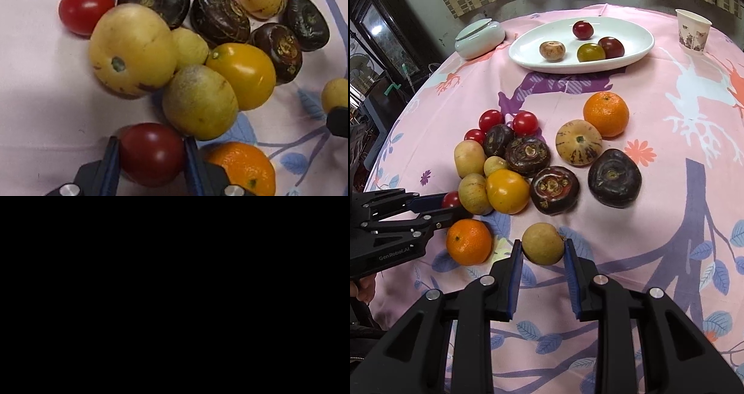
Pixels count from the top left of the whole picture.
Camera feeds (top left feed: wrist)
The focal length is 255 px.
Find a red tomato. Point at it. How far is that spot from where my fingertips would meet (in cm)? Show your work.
Where the fingertips would meet: pixel (150, 145), depth ~ 13.1 cm
Red tomato: pixel (151, 153), depth ~ 10.7 cm
Ahead = object depth - fingertip depth = 10.7 - 13.1 = -2.4 cm
Right of the fingertips ~ 0.1 cm
Down from the fingertips ~ -0.2 cm
Distance = sqrt(ahead**2 + right**2 + down**2) = sqrt((-2.4)**2 + 0.1**2 + (-0.2)**2) = 2.4 cm
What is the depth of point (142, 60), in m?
0.112
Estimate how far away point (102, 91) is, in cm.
14.0
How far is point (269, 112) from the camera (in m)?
0.157
